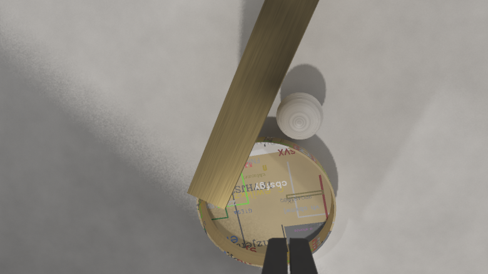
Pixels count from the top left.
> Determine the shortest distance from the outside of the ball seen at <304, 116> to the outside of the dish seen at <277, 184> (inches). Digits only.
0.4
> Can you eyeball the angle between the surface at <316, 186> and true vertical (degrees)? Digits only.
90
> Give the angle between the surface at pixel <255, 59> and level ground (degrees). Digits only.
0
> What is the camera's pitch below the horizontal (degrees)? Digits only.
69
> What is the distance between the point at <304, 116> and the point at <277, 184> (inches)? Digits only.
3.7
